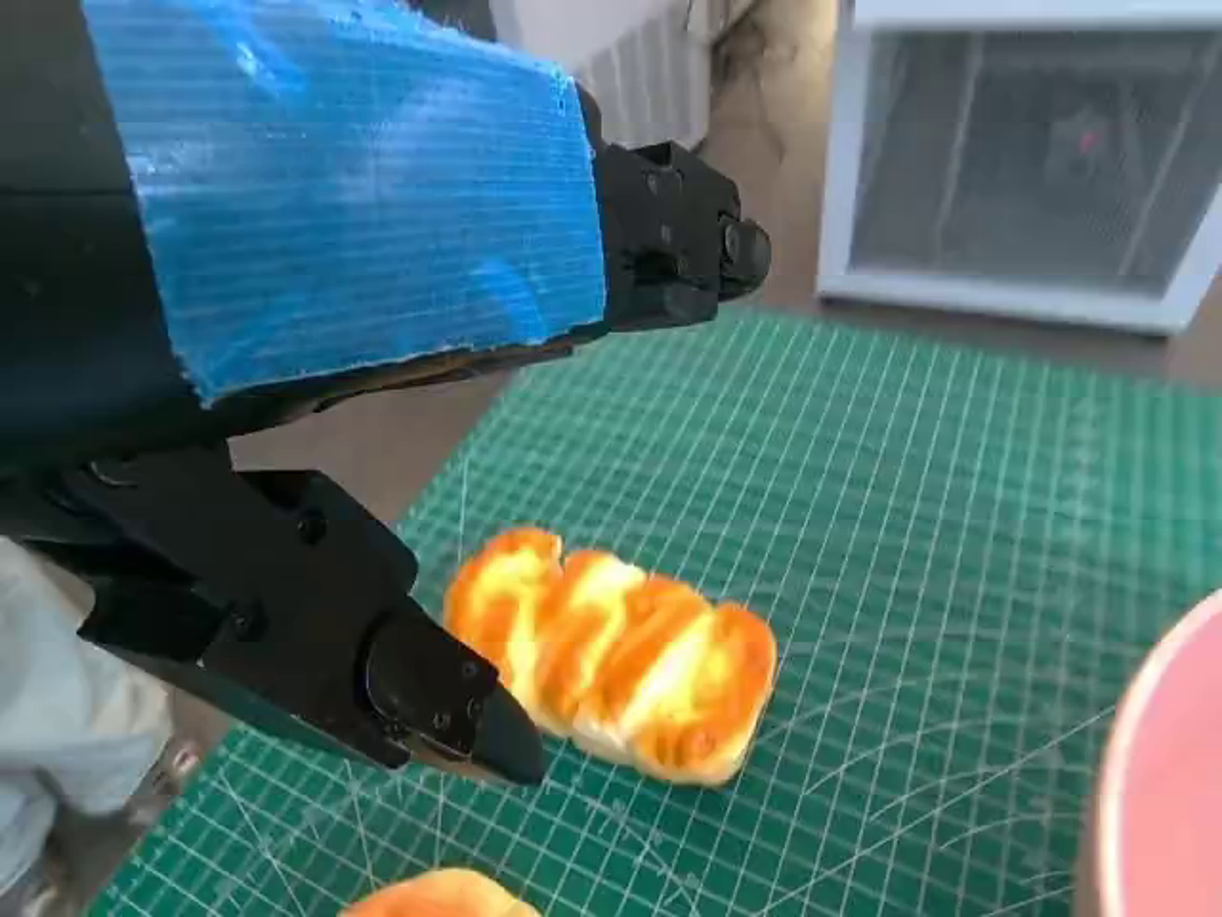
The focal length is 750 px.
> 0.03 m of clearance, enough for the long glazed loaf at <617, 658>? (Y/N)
N
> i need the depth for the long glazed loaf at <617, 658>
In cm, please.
The depth is 22.4 cm.
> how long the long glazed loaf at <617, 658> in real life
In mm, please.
My estimate is 108 mm.
